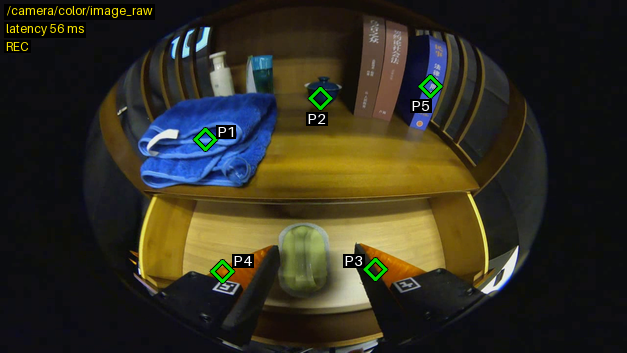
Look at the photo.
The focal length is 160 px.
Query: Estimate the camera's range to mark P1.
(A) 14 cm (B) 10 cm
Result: A
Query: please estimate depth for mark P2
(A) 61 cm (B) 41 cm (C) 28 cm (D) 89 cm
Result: C
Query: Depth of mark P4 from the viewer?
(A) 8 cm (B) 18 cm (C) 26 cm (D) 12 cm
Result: A
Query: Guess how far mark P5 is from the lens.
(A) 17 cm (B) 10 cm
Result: A
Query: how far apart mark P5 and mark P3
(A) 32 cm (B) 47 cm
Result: A
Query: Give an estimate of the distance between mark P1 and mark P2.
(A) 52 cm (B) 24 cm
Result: B
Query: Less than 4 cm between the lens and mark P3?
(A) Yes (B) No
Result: B
